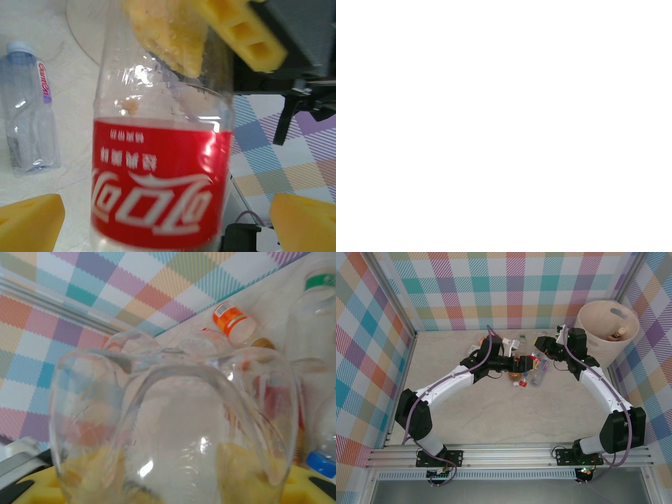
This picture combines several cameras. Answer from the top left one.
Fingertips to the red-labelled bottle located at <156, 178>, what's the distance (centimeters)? 2.5
